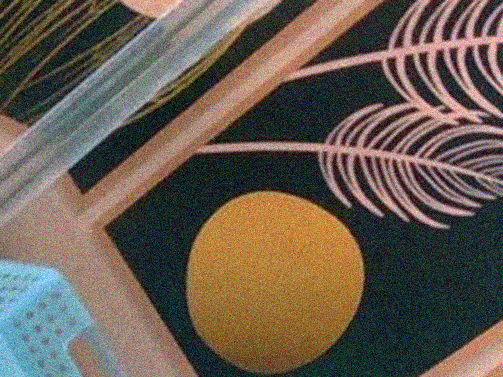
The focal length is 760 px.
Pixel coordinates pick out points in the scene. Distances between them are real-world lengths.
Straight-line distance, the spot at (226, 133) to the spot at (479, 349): 32.2 cm.
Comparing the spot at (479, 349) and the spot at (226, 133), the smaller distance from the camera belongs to the spot at (479, 349).
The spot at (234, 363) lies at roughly 72.9 cm from the camera.
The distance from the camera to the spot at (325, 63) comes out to 75.5 cm.
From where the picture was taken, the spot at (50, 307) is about 68.7 cm away.
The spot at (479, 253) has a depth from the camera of 67.9 cm.
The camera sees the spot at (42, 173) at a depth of 81.1 cm.
